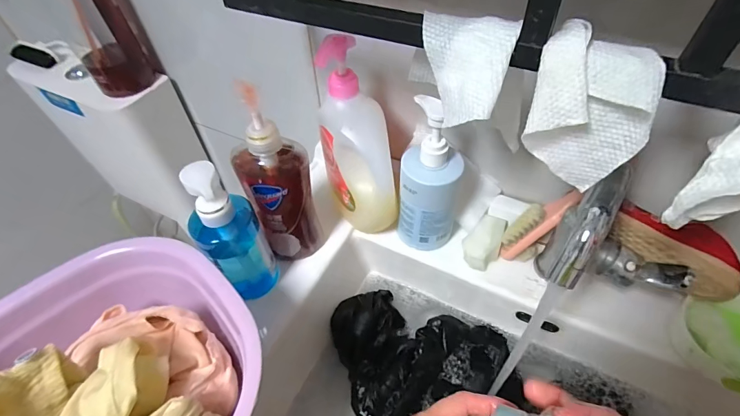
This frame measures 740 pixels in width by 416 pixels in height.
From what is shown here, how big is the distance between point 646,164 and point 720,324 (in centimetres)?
18.7

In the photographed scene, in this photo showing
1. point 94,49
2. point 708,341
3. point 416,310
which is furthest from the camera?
point 94,49

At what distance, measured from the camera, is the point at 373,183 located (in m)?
0.461

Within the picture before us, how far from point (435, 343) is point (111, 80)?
675 mm

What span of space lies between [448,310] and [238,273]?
293 mm

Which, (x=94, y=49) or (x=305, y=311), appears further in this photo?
(x=94, y=49)

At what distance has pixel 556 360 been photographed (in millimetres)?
498

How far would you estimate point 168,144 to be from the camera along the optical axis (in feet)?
2.494

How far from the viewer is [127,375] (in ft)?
1.008

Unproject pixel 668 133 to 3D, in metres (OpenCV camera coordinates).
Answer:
(0.296, -0.073, 0.379)

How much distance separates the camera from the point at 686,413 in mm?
454

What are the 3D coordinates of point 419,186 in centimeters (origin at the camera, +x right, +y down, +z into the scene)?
(5.7, -2.5, 44.5)

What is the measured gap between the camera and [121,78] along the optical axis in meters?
0.661

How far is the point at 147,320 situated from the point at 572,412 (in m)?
0.375

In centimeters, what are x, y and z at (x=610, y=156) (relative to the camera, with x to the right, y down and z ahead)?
(17.7, -3.8, 28.3)

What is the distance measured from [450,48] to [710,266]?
35.3cm

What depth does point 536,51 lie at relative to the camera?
0.891 feet

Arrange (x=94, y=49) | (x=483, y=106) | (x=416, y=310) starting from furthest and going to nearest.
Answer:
(x=94, y=49)
(x=416, y=310)
(x=483, y=106)

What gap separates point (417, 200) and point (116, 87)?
57.6 centimetres

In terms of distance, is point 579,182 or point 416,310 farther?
point 416,310

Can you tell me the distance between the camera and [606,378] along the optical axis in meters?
0.479

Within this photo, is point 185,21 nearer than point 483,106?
No

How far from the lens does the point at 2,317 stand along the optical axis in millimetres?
368
